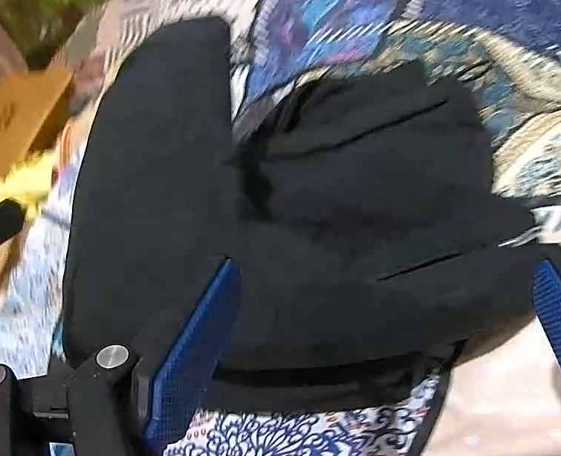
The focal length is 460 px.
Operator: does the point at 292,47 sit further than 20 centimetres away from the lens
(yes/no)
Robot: yes
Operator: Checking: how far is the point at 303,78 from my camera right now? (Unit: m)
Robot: 0.358
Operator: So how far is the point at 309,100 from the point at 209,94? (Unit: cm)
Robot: 8.0
